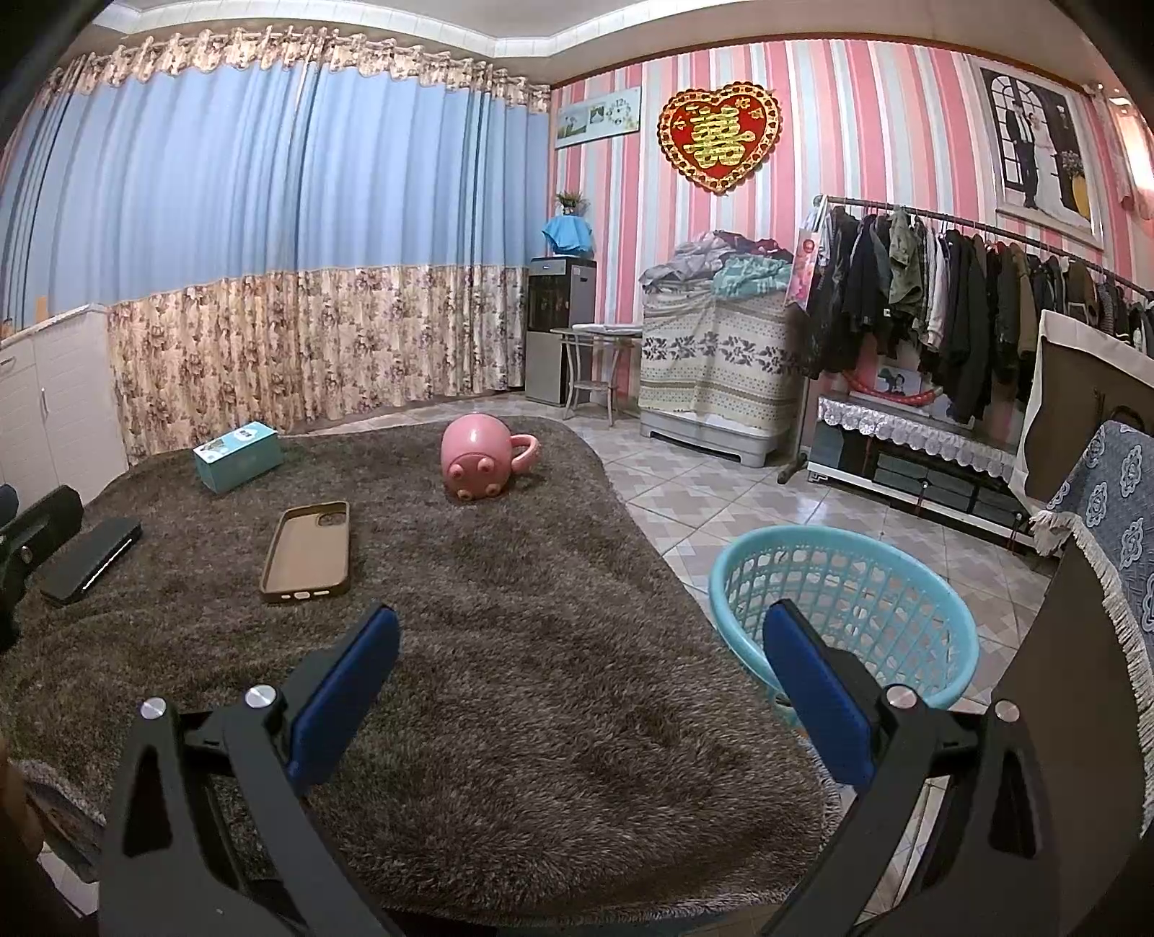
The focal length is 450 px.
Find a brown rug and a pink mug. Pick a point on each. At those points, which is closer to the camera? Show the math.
Brown rug: pixel (567, 749), depth ≈ 19.0 cm
Pink mug: pixel (478, 463), depth ≈ 42.7 cm
Comparison: 19.0 < 42.7
Closer to the camera: brown rug
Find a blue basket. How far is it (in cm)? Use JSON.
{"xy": [867, 597], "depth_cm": 38.5}
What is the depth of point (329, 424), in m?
2.415
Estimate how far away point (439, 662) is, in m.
0.238
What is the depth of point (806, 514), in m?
1.593
